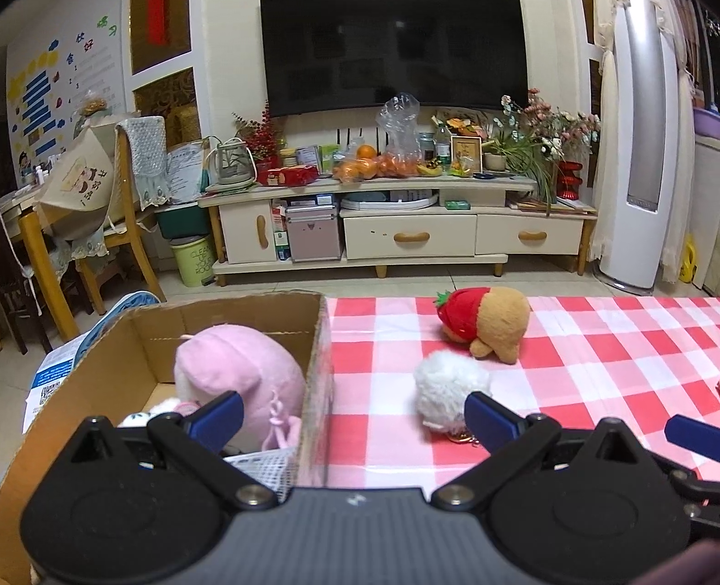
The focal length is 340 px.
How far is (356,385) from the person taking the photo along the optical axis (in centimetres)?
30.8

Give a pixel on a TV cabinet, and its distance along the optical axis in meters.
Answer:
(403,223), 1.261 meters

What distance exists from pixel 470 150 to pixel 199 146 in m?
1.202

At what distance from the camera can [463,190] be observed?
1.240 m

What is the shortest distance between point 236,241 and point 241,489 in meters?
1.397

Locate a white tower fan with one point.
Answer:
(641,145)

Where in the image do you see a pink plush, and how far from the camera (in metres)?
[239, 369], 0.175 metres

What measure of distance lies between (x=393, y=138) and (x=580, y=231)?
87.4 cm

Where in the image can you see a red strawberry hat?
(465, 311)

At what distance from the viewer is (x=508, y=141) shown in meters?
1.274

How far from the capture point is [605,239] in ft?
3.895

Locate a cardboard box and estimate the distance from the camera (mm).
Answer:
[129, 342], 270 mm

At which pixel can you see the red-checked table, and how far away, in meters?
(587, 360), 0.308 meters

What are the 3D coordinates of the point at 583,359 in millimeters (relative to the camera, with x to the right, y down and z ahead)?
(246, 69, 310)

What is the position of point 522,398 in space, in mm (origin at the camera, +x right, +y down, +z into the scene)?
(149, 95, 275)

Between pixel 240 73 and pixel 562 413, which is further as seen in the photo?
pixel 240 73

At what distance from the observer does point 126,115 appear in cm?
108.4

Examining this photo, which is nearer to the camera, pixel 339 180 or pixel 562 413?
pixel 562 413

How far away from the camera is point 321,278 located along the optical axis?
1407 mm

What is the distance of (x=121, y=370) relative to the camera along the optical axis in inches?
9.97

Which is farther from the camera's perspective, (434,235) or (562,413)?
(434,235)

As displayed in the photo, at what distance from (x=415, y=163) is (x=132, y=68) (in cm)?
157.5

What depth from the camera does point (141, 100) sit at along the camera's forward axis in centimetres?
129.6
